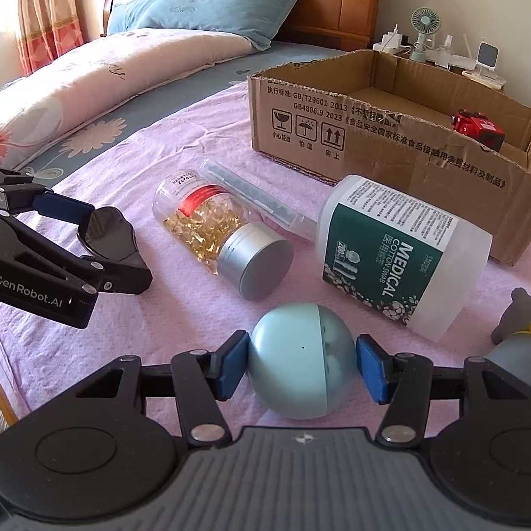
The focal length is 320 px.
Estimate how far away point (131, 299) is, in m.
0.180
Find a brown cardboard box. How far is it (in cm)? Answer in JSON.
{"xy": [402, 154], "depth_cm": 20.7}
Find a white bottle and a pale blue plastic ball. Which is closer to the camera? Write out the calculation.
White bottle: at (402, 267), depth ≈ 14.6 cm
Pale blue plastic ball: at (300, 360), depth ≈ 12.0 cm
Comparison: 12.0 < 14.6
Closer: pale blue plastic ball
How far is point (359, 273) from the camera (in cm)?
16.5
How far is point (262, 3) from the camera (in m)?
0.803
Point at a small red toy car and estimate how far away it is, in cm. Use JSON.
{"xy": [478, 129], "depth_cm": 29.0}
